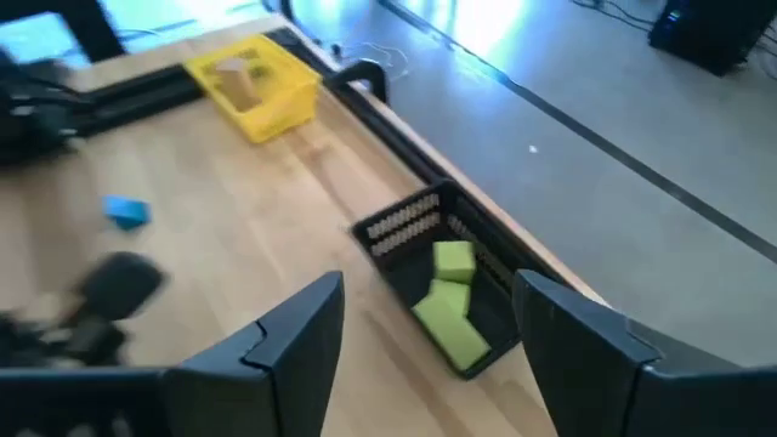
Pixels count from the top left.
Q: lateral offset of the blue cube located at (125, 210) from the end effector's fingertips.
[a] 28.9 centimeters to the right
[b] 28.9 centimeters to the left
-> [b]
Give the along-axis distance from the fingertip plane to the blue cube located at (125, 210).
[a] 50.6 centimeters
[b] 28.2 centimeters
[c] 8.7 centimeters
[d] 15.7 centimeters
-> [b]
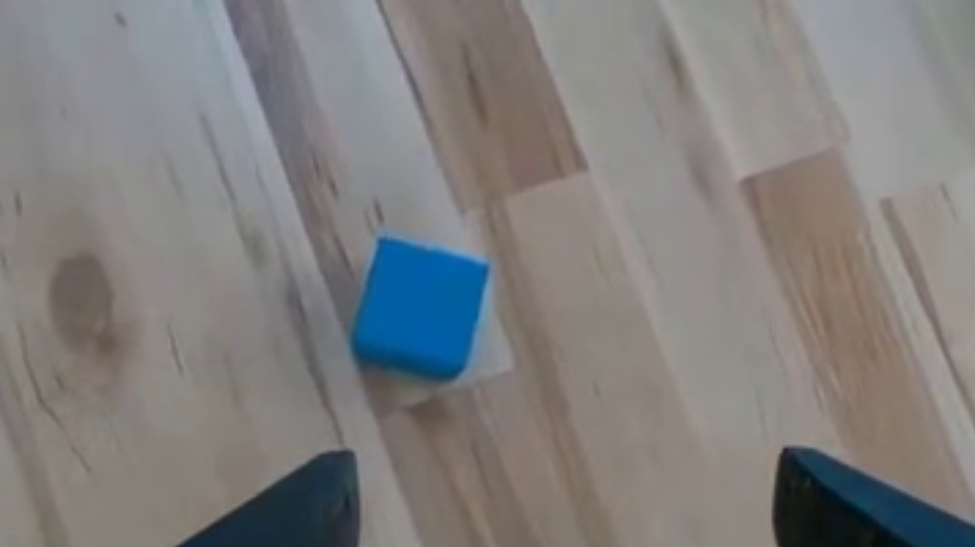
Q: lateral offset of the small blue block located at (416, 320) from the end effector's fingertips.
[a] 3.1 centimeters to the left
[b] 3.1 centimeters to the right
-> [a]
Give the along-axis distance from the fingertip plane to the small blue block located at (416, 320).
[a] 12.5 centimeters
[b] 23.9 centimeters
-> [a]
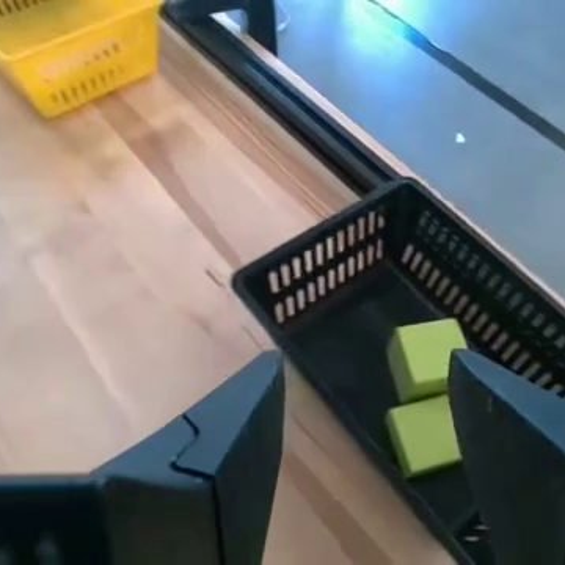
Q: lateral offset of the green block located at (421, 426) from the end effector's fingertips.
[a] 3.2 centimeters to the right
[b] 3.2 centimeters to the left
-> [a]
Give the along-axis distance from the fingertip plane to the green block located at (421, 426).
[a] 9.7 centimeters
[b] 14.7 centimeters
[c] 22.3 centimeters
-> [a]
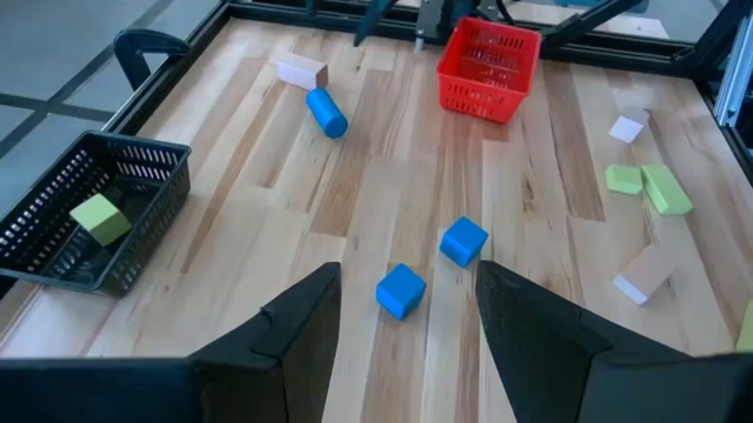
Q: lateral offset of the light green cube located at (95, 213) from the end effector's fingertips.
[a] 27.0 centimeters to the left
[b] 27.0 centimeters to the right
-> [a]
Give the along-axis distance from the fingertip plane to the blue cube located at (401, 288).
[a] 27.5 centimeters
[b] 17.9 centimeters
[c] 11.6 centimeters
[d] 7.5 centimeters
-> [b]
